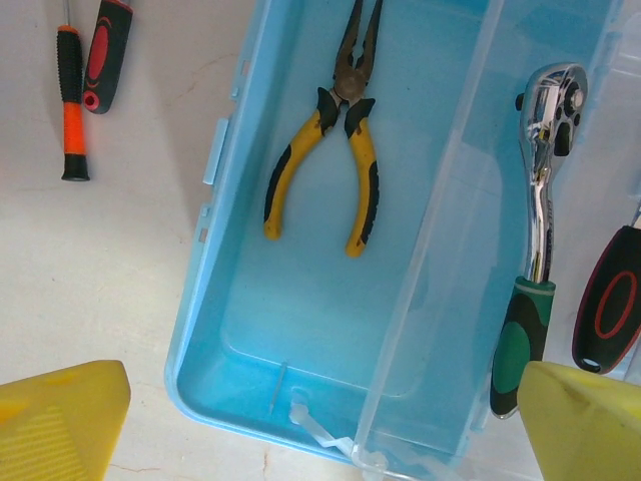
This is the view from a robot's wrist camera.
What distance is pixel (352, 216) from the camera at?

252 mm

Which is closer: pixel (518, 338), the blue case @ (300, 331)?

Pixel (518, 338)

Estimate depth: pixel (355, 378).

264 mm

Compared with pixel (390, 239), is pixel (491, 397) farther from the camera? Yes or no?

No

Is it more than 100 mm from the camera to pixel (84, 315)? Yes or no?

Yes

Could you check if pixel (141, 111) is closer to the camera than 440 mm? Yes or no?

Yes

The blue case @ (300, 331) from pixel (390, 239), distance?

84 mm

